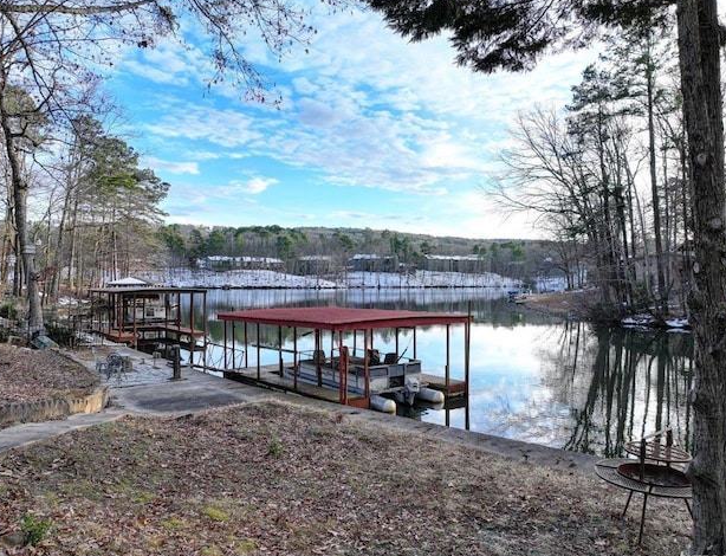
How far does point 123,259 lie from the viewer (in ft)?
146

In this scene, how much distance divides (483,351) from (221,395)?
557 inches

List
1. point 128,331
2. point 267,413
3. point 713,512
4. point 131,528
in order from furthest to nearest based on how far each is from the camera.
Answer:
1. point 128,331
2. point 267,413
3. point 131,528
4. point 713,512

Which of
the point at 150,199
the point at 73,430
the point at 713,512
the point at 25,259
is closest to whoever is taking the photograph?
the point at 713,512

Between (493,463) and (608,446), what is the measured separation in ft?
16.4

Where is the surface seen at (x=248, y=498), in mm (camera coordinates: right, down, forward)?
(-1010, 1951, 4769)

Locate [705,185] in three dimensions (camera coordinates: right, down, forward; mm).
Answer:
(2011, -545, 3178)

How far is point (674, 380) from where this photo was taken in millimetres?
15916

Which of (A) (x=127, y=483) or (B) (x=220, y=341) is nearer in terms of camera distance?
(A) (x=127, y=483)

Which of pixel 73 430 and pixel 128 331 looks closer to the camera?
pixel 73 430

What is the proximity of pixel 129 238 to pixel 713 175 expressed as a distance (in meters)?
41.6

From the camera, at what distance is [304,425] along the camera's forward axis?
24.6 feet

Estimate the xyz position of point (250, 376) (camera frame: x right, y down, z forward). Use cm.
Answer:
(-308, 269, 1469)

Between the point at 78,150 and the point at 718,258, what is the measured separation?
1232 centimetres

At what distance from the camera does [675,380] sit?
52.1 ft

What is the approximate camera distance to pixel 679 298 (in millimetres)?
31212

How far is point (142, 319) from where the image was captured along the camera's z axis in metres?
25.3

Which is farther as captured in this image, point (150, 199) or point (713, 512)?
point (150, 199)

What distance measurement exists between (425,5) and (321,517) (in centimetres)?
454

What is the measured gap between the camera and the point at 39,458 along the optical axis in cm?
477

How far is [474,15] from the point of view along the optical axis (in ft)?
16.6

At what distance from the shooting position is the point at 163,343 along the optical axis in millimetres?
24480

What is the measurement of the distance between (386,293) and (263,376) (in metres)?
64.5
